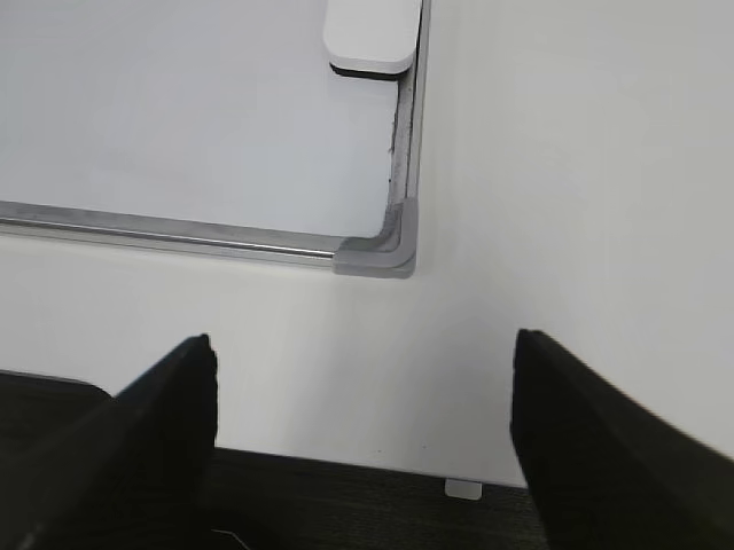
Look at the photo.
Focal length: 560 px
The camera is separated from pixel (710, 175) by 0.363 m.
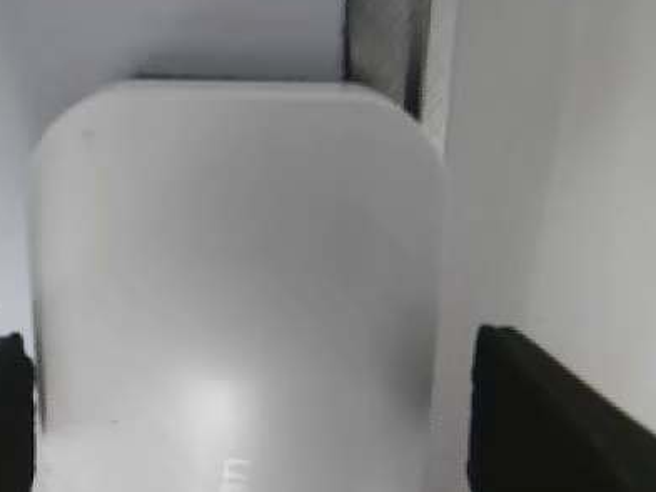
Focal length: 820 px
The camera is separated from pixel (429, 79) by 0.152 m.
